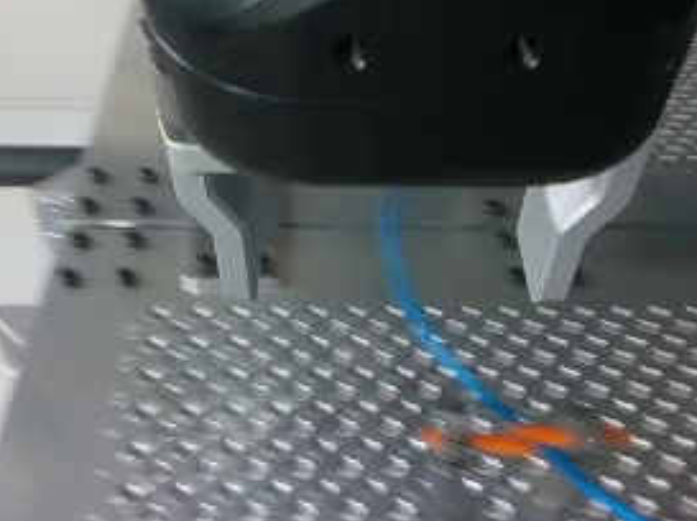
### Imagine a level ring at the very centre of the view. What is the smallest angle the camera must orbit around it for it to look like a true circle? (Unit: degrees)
47 deg

